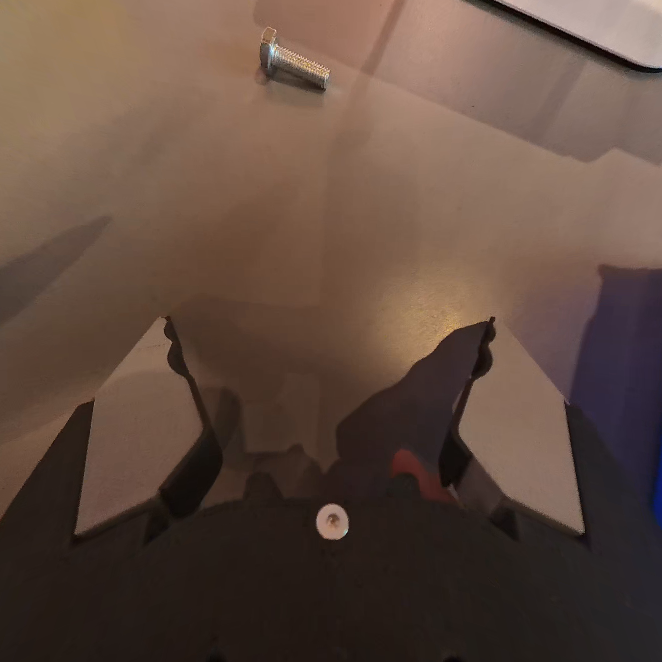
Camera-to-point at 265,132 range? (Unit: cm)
15.5

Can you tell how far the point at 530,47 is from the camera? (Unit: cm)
16.6

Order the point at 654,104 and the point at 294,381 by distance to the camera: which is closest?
point at 294,381

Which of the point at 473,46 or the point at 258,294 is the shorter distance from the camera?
point at 258,294

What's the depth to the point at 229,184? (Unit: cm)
15.1

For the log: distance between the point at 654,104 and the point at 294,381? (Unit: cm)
25.9

